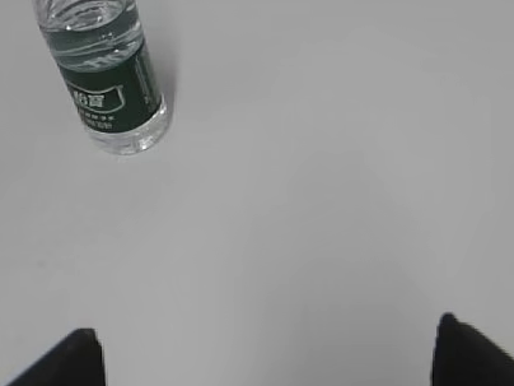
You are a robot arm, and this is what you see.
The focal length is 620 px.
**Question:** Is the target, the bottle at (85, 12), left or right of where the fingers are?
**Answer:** Left

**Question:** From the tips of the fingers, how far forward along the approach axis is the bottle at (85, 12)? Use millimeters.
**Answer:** About 280 mm

